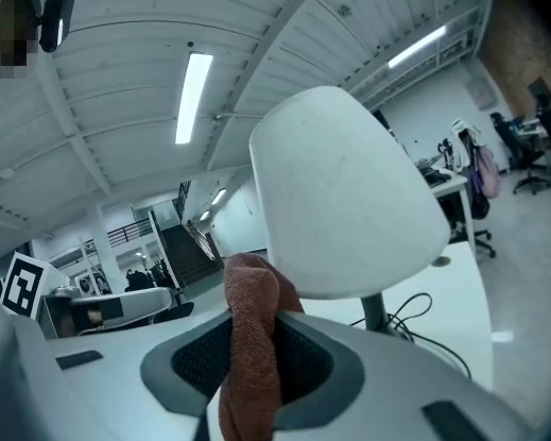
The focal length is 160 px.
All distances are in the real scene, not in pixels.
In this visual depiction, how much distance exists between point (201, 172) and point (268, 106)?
191.1 cm

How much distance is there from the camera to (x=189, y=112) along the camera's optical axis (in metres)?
1.398

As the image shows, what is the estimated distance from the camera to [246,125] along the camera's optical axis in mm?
2753

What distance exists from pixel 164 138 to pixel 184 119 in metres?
0.918

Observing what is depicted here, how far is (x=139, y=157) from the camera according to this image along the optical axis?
2020mm

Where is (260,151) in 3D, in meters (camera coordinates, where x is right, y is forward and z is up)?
(-0.014, 0.160, 0.072)

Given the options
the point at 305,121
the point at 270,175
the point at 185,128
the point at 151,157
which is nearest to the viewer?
the point at 305,121

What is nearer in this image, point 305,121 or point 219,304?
point 305,121

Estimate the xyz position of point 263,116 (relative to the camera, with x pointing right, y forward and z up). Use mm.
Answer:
(-173, 2710, 1934)

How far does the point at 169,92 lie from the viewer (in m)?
1.370

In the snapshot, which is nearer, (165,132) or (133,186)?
(165,132)

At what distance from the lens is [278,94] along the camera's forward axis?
7.566 feet

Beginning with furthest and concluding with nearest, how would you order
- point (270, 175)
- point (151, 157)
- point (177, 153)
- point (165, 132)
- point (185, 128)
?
point (177, 153) > point (151, 157) > point (165, 132) > point (185, 128) > point (270, 175)

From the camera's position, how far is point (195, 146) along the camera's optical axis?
2.603 meters

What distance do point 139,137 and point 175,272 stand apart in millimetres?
3754

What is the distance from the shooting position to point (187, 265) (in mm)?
4845

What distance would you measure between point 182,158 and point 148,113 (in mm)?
1344

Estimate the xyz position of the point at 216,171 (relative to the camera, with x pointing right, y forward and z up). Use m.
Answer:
(-1.362, 3.503, 1.161)

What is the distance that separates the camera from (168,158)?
2.496m

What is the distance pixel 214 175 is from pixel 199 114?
72.74 inches

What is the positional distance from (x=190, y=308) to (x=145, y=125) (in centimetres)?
255.5

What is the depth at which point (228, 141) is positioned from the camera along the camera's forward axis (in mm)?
2956

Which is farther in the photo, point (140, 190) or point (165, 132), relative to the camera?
point (140, 190)
